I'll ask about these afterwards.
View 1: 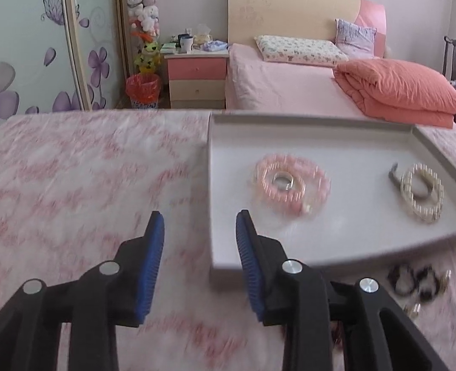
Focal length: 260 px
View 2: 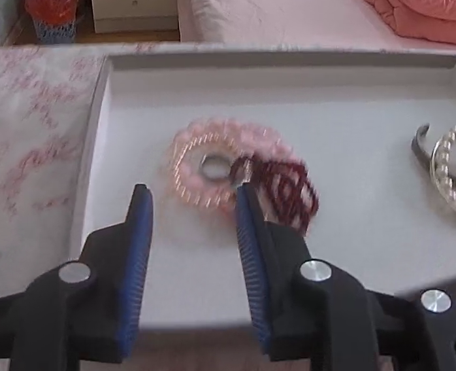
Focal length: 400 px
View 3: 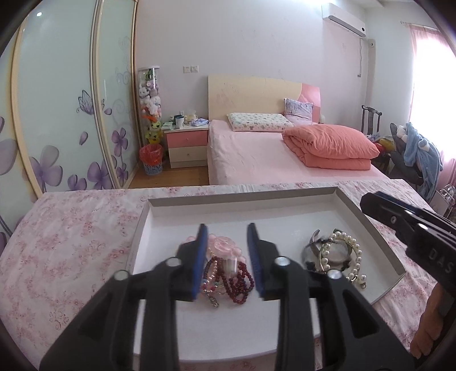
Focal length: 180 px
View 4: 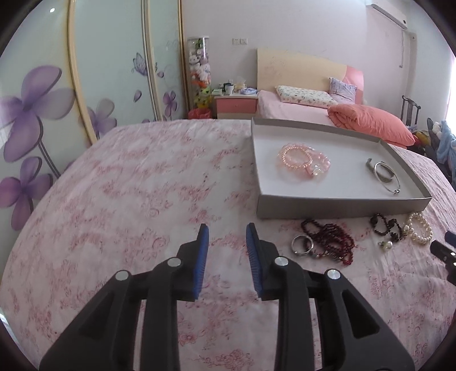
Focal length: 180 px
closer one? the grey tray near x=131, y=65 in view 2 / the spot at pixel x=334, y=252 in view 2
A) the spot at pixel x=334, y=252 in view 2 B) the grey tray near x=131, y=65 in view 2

A

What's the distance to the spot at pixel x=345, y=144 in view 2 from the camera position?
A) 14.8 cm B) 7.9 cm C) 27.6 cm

C

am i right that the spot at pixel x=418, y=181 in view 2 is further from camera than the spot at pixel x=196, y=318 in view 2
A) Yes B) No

A

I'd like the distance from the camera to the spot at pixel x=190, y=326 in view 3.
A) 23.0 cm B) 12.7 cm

B

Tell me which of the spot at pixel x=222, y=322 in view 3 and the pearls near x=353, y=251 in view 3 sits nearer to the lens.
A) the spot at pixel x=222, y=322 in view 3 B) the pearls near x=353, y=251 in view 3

A

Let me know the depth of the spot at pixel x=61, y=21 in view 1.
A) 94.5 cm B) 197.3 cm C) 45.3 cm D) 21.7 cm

A

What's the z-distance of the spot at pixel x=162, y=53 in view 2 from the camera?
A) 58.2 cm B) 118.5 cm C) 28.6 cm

C

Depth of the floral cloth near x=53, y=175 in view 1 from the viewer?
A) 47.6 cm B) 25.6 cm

B

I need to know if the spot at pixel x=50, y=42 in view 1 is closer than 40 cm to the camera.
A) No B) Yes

A

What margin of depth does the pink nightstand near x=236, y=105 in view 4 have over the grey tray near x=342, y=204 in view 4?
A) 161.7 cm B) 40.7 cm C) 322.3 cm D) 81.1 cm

A

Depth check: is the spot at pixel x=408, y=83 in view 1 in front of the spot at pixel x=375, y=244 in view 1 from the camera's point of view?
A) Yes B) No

B

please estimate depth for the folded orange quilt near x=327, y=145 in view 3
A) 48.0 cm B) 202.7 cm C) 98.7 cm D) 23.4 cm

C

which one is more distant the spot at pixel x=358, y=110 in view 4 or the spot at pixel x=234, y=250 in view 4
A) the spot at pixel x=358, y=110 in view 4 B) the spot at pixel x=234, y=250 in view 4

A

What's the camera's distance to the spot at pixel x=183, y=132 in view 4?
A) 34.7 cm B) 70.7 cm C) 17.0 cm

A

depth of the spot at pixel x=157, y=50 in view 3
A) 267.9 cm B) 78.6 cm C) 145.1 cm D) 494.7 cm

C

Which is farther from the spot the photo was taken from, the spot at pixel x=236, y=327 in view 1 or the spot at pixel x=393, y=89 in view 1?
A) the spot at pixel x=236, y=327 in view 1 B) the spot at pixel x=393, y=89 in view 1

B

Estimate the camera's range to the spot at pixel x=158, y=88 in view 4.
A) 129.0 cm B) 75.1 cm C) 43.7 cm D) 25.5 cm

A

